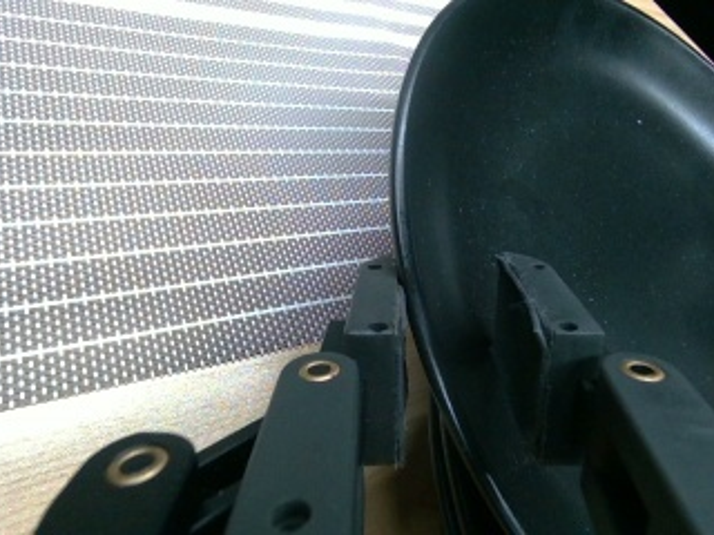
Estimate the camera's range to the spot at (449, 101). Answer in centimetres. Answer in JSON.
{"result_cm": 14.4}
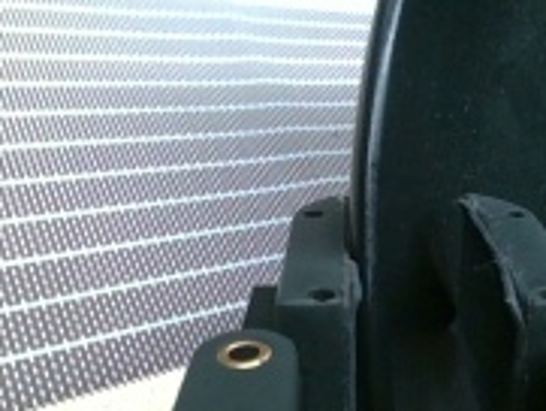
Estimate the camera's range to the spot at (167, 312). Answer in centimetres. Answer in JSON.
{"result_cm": 17.3}
